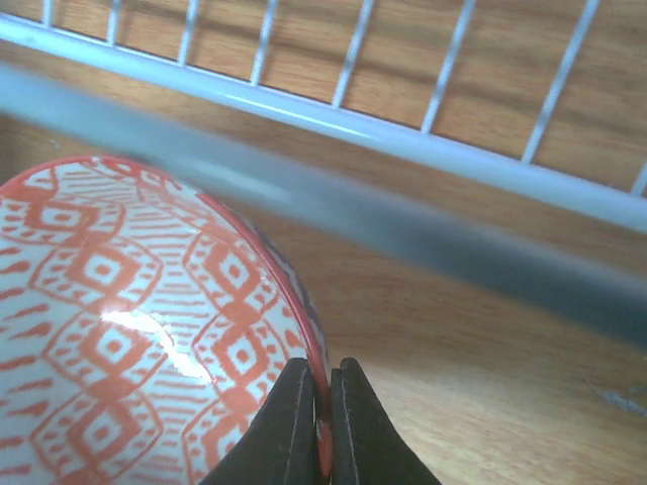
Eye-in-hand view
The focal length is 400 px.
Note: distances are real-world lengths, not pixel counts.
distance point 577,288 to point 462,469 = 0.071 m
distance point 507,413 to point 515,149 = 0.084 m
distance point 219,314 to point 396,350 = 0.061 m
distance camera to point 507,413 = 0.128 m
depth reading for point 396,350 = 0.135 m
proximity winner point 577,288 vs point 301,410 = Point 301,410
